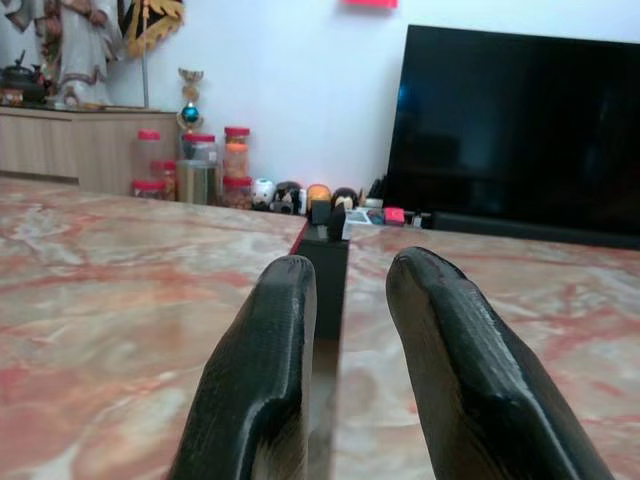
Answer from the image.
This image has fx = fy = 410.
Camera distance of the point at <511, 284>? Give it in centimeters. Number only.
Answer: 61
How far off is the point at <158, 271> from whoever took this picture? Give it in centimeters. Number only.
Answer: 55
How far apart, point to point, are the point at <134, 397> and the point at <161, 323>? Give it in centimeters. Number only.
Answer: 11
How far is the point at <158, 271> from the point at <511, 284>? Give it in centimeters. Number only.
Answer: 51
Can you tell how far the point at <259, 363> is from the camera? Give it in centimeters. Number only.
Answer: 6
